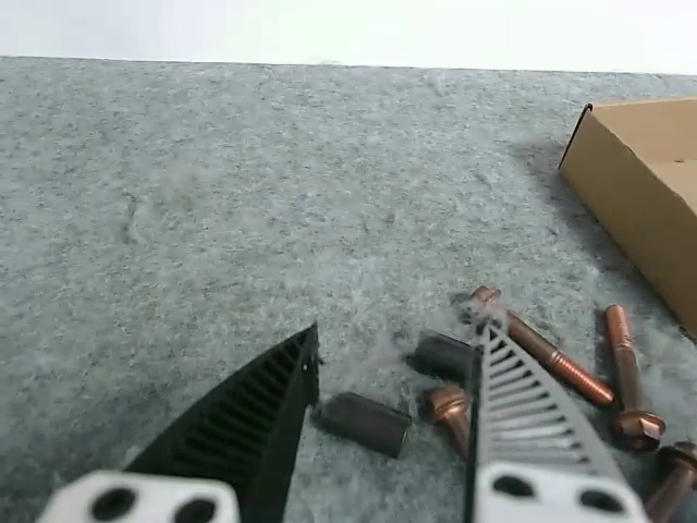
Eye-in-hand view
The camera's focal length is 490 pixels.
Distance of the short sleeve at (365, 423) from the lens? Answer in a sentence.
Seen from the camera, the short sleeve at (365, 423) lies at a depth of 0.190 m.
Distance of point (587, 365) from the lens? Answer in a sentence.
Seen from the camera, point (587, 365) lies at a depth of 0.228 m.
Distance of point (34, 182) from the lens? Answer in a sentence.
Seen from the camera, point (34, 182) lies at a depth of 0.295 m.
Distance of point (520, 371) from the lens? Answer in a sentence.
Seen from the camera, point (520, 371) lies at a depth of 0.104 m.
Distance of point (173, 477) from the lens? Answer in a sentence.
Seen from the camera, point (173, 477) lies at a depth of 0.079 m.
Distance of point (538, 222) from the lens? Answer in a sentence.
Seen from the camera, point (538, 222) lies at a depth of 0.296 m.
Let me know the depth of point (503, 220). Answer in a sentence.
The camera depth at point (503, 220) is 0.296 m.
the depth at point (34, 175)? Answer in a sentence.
Point (34, 175) has a depth from the camera of 0.299 m.
